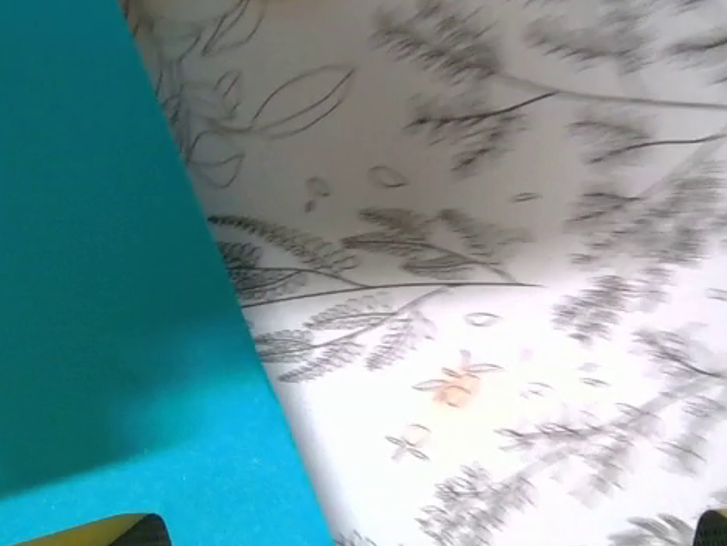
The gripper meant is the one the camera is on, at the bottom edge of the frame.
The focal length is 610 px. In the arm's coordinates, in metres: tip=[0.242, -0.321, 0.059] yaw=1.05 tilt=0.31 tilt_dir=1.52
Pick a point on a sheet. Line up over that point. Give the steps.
Sheet: at (560, 212)
Going straight down, the gripper lands at: (377, 415)
Gap right in the picture ~ 0.041 m
Gap up in the picture ~ 0.042 m
Picture right, in the arm's axes = (cos(yaw), sin(yaw)) = (cos(1.05), sin(1.05)) = (0.498, 0.867)
Picture up, in the arm's axes = (-sin(yaw), cos(yaw)) = (-0.867, 0.498)
Move = gap right * picture right + gap up * picture up = 0.041 * (0.498, 0.867) + 0.042 * (-0.867, 0.498) = (-0.016, 0.056) m
Target = tip + move = (0.242, -0.321) + (-0.016, 0.056) = (0.226, -0.265) m
Distance to move = sqrt((-0.016)**2 + 0.056**2) = 0.058 m
Lined up already (within 0.02 m)? 0.058 >= 0.02, so no
